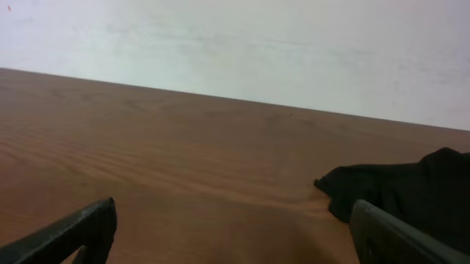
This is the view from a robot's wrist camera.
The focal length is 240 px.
Robot, how far are your fingertips from the black cloth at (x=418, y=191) (inches)? Digits only.
Answer: 15.1
